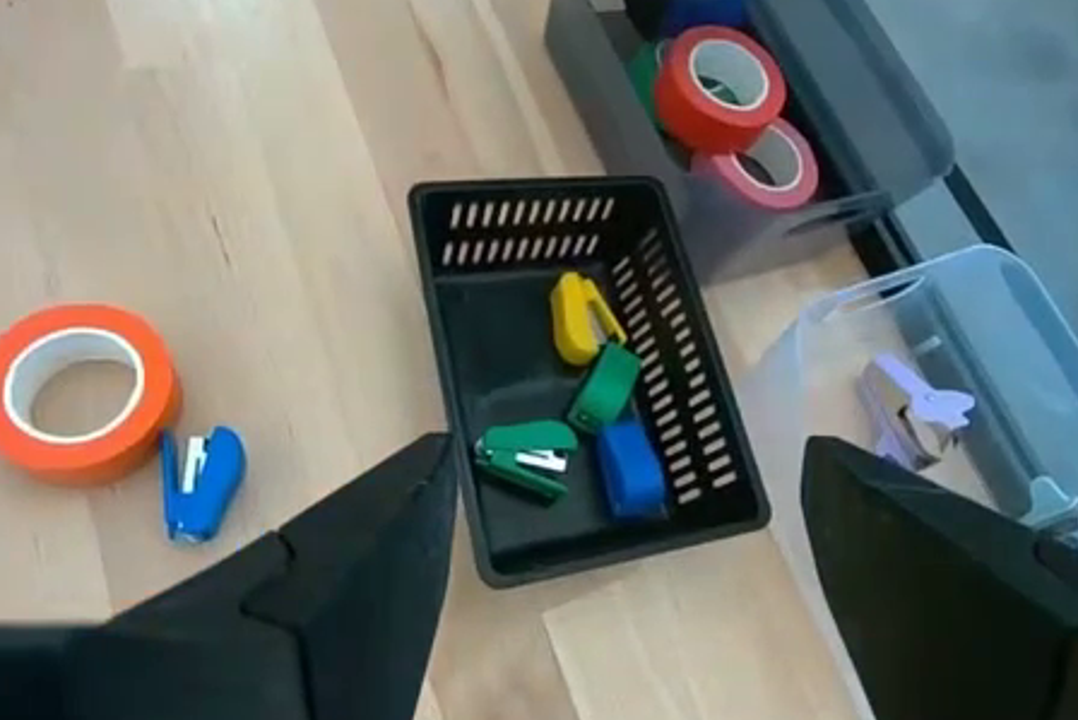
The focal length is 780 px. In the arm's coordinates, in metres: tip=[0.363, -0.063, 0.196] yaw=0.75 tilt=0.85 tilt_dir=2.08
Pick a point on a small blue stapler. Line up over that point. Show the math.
Small blue stapler: at (196, 497)
Where the gripper would land: (447, 629)
Offset right in the image ≈ -0.092 m
Offset up in the image ≈ 0.039 m
Image right, in the arm's axes = (cos(yaw), sin(yaw)) = (cos(0.75), sin(0.75)) = (0.732, 0.682)
Image up, in the arm's axes = (-sin(yaw), cos(yaw)) = (-0.682, 0.732)
Move = offset right × image right + offset up × image up = -0.092 × (0.732, 0.682) + 0.039 × (-0.682, 0.732) = (-0.094, -0.034) m
Target = tip + move = (0.363, -0.063) + (-0.094, -0.034) = (0.269, -0.097) m
Length of the move = √((-0.094)² + (-0.034)²) = 0.100 m
Lined up to begin with (within 0.02 m)? 0.100 ≥ 0.02, so no
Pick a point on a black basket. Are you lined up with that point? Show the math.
Black basket: at (506, 232)
Where the gripper would land: (447, 629)
Offset right in the image ≈ 0.011 m
Offset up in the image ≈ 0.159 m
Image right, in the arm's axes = (cos(yaw), sin(yaw)) = (cos(0.75), sin(0.75)) = (0.732, 0.682)
Image up, in the arm's axes = (-sin(yaw), cos(yaw)) = (-0.682, 0.732)
Move = offset right × image right + offset up × image up = 0.011 × (0.732, 0.682) + 0.159 × (-0.682, 0.732) = (-0.100, 0.124) m
Target = tip + move = (0.363, -0.063) + (-0.100, 0.124) = (0.263, 0.061) m
Length of the move = √((-0.100)² + 0.124²) = 0.159 m
Lined up (within 0.02 m)? 0.159 ≥ 0.02, so no
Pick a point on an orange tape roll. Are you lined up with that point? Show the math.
Orange tape roll: at (73, 335)
Where the gripper would land: (447, 629)
Offset right in the image ≈ -0.141 m
Offset up in the image ≈ 0.091 m
Image right, in the arm's axes = (cos(yaw), sin(yaw)) = (cos(0.75), sin(0.75)) = (0.732, 0.682)
Image up, in the arm's axes = (-sin(yaw), cos(yaw)) = (-0.682, 0.732)
Move = offset right × image right + offset up × image up = -0.141 × (0.732, 0.682) + 0.091 × (-0.682, 0.732) = (-0.165, -0.030) m
Target = tip + move = (0.363, -0.063) + (-0.165, -0.030) = (0.198, -0.093) m
Length of the move = √((-0.165)² + (-0.030)²) = 0.168 m
Lined up (within 0.02 m)? 0.168 ≥ 0.02, so no
